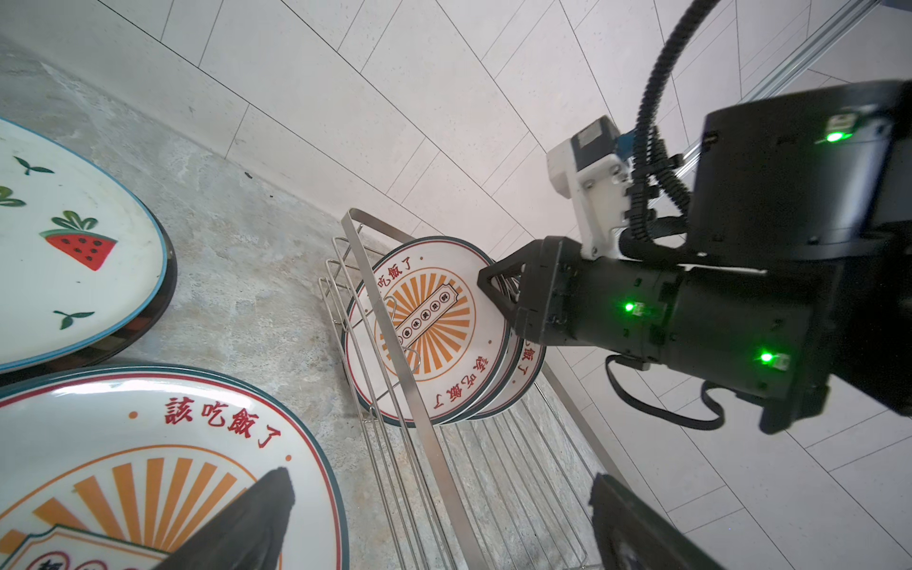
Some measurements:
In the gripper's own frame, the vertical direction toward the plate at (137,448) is down.
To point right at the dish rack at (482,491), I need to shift 5.3 cm right and 26.2 cm down.
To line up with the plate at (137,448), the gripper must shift left.
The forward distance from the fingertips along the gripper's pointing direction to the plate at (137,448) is 6.2 cm.
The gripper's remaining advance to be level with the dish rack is 17.8 cm.
